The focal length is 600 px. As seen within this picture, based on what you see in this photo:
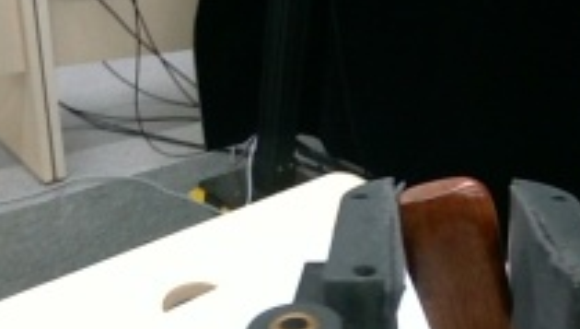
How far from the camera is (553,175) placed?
1163mm

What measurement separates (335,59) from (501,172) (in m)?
0.51

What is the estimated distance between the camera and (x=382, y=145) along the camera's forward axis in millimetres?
1496

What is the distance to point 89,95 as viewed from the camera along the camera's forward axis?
2.31 meters

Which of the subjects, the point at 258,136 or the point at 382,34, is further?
the point at 258,136

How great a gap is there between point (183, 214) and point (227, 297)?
4.218 ft

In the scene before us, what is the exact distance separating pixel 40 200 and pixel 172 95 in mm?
769

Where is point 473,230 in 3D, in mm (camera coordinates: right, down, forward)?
(34, 12, 106)

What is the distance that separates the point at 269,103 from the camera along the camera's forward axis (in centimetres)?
163.7

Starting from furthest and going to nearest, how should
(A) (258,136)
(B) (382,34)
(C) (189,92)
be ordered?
1. (C) (189,92)
2. (A) (258,136)
3. (B) (382,34)

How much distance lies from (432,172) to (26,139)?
3.747 ft

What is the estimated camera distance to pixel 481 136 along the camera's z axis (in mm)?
1275

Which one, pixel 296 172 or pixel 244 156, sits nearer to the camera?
pixel 296 172

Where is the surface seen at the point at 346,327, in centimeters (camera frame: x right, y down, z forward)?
(0.7, 2.1, 7.6)

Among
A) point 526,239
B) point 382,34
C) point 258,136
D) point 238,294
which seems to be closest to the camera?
point 526,239

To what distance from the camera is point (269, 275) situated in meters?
0.48

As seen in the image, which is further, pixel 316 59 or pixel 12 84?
pixel 12 84

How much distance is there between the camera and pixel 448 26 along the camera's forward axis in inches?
49.48

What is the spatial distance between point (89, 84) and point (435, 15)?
4.971 feet

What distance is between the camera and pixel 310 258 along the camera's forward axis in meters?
0.50

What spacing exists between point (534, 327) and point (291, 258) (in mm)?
409

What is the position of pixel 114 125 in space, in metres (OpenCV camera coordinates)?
(-0.561, -0.124, 2.120)

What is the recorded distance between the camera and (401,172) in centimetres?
147.8
